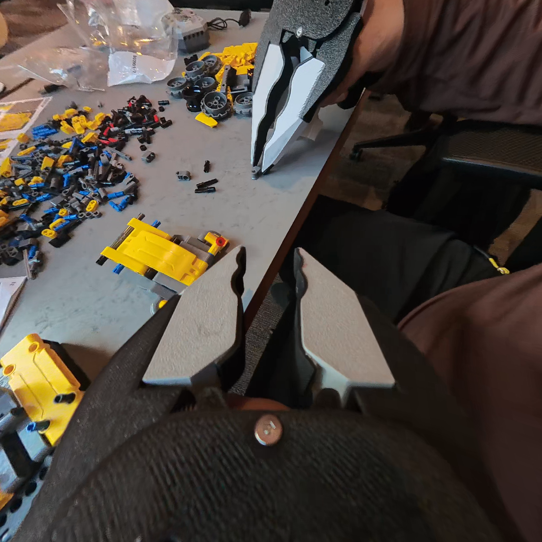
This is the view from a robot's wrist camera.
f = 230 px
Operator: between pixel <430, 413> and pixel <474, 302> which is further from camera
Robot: pixel <474, 302>
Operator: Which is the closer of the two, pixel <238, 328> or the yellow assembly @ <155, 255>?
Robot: pixel <238, 328>
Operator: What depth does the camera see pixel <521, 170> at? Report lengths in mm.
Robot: 217
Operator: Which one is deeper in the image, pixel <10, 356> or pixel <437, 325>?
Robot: pixel <437, 325>
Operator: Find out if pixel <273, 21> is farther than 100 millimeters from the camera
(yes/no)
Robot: yes
